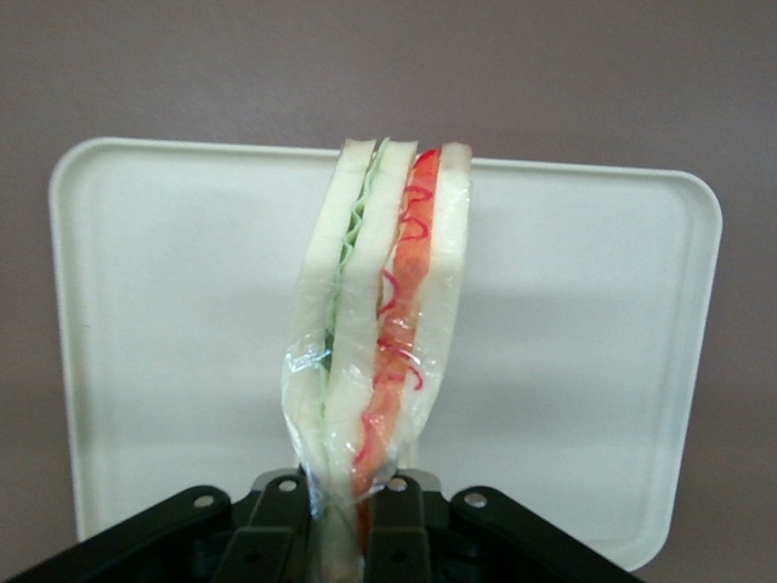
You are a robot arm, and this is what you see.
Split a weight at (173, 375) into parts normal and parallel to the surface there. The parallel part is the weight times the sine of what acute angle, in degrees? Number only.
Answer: 0
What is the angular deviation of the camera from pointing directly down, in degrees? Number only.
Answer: 10
